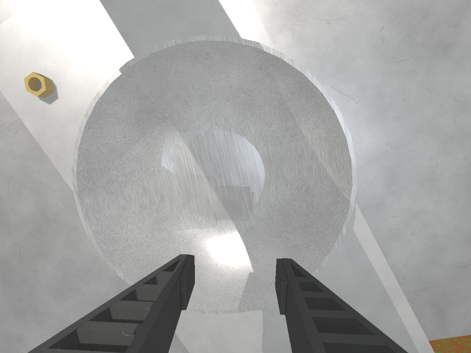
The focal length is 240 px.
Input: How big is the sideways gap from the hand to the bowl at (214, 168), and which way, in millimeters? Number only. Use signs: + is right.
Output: -21
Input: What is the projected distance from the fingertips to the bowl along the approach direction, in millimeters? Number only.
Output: 100
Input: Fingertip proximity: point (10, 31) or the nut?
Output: nut
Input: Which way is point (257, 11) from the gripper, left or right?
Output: right
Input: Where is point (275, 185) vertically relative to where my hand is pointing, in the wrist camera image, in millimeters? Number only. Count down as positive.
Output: -17
